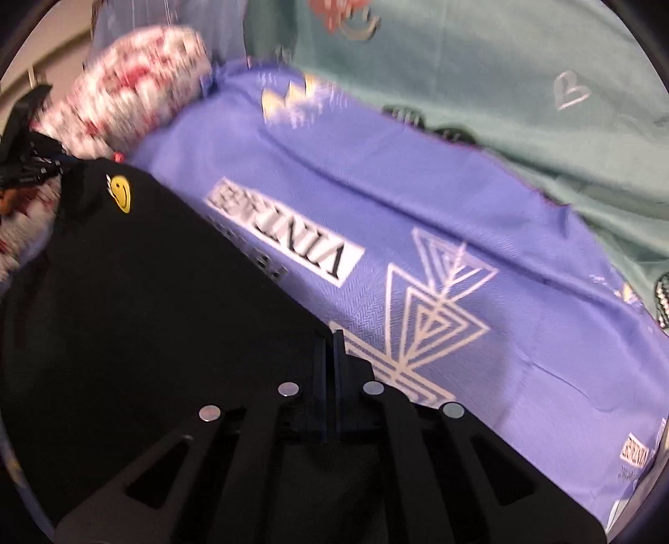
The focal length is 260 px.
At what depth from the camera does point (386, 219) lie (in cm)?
23.1

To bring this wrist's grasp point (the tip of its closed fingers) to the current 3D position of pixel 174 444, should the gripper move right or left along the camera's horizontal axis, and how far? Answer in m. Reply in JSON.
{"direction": "left", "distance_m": 0.046}

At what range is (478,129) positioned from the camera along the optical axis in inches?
10.15

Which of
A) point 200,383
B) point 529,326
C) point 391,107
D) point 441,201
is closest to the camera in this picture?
point 200,383

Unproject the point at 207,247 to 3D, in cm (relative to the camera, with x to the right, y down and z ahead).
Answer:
(-9.8, -2.0, 18.7)

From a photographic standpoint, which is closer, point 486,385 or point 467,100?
point 486,385

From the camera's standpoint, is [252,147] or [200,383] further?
[252,147]

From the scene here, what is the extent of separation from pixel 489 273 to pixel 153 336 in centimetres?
29.4

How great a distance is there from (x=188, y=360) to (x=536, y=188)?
0.410 meters

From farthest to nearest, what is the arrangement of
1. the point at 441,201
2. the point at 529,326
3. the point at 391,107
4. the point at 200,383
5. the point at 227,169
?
the point at 391,107
the point at 227,169
the point at 441,201
the point at 529,326
the point at 200,383

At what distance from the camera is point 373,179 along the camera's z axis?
249 millimetres

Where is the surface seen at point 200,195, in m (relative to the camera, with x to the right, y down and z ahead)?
(-0.147, -0.087, 0.252)

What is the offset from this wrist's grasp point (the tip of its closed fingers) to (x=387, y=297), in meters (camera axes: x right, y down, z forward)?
(0.042, -0.018, 0.065)

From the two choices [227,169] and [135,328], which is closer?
[135,328]

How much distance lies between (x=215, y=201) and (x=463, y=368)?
0.281 meters

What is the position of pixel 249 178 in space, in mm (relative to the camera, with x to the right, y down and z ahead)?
(-90, -104, 260)

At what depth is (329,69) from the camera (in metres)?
0.354

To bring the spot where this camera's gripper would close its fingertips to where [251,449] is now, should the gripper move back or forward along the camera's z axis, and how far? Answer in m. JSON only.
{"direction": "back", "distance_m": 0.077}

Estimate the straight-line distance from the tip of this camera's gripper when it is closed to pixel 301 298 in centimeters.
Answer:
7.7

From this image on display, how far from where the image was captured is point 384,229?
22.5 cm

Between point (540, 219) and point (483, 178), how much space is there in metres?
0.084

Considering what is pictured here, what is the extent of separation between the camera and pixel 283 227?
220mm

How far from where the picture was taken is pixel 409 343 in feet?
0.597

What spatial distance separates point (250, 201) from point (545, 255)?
0.307 meters

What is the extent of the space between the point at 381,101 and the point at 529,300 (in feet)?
1.119

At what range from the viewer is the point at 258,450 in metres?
0.052

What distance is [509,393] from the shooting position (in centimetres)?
15.7
